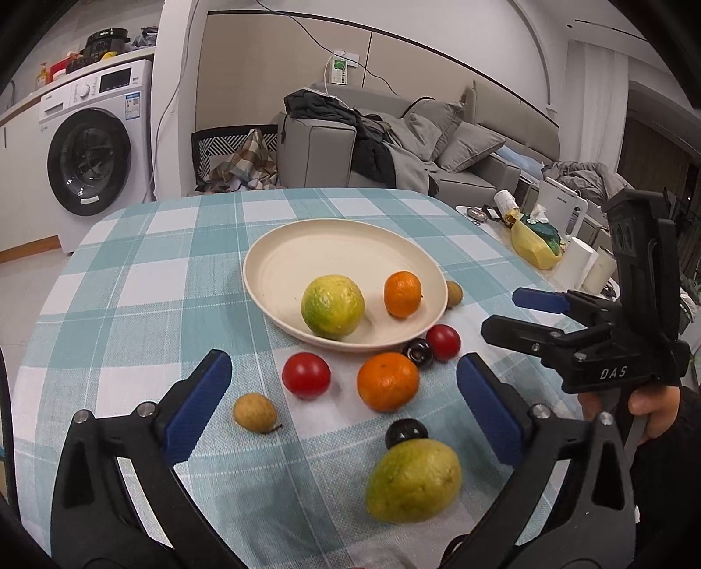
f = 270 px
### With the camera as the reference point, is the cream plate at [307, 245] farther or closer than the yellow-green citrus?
farther

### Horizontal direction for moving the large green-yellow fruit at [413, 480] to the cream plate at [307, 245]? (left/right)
left

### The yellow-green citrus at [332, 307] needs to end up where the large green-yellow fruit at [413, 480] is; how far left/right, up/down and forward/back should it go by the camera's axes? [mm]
right by 39 / down by 72 / back by 91

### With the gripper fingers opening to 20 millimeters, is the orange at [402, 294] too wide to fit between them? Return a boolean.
True

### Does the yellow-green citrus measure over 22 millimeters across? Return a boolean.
True

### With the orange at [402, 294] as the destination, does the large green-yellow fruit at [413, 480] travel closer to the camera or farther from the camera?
farther

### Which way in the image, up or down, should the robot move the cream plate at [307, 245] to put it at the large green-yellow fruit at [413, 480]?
down

